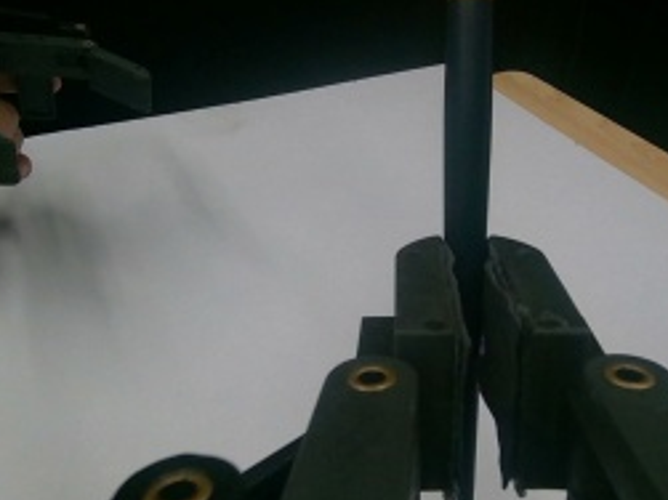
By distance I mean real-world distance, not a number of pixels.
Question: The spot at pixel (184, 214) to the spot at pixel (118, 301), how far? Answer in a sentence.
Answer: That's roughly 88mm.

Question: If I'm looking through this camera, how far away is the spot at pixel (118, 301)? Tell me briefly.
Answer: Maybe 360mm.

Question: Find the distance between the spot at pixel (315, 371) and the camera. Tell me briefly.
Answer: Around 314mm.

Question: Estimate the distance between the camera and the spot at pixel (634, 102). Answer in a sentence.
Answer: I'd say 1534mm.

